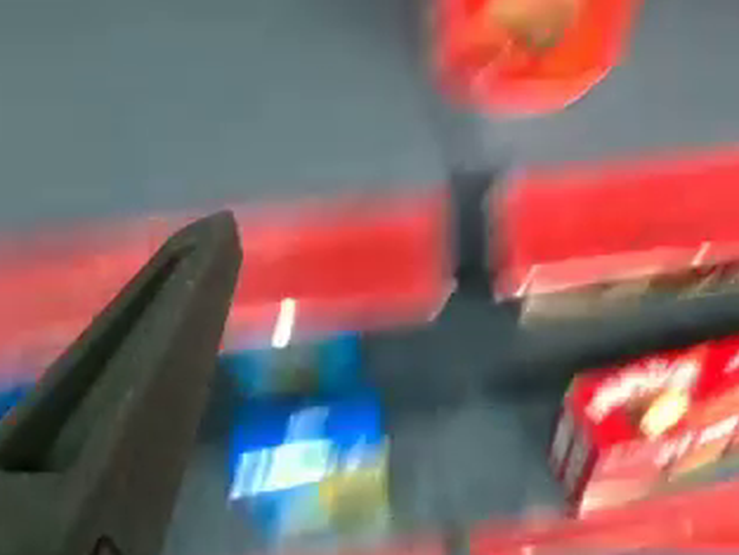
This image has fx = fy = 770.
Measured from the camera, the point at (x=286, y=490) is 469 millimeters away.
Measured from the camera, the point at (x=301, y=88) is 269 millimeters away.
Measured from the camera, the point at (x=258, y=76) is 275 millimeters away.
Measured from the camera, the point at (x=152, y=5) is 300 millimeters away.
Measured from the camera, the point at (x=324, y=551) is 542 millimeters away.
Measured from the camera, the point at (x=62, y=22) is 299 millimeters away.
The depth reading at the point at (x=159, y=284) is 109 millimeters.
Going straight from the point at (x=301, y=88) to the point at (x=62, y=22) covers 97 millimeters.
